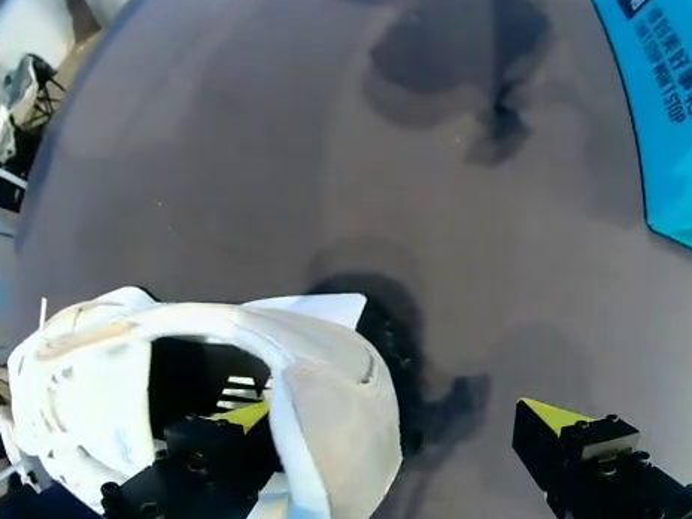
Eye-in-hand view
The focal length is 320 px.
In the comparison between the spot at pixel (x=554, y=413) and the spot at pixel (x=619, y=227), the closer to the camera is the spot at pixel (x=554, y=413).
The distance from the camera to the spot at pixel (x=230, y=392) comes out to 13 cm.
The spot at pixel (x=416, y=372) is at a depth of 16 cm.
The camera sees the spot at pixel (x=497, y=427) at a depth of 16 cm.
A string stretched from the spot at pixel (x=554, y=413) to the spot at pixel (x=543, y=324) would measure 11 cm.
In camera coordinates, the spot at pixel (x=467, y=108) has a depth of 18 cm.
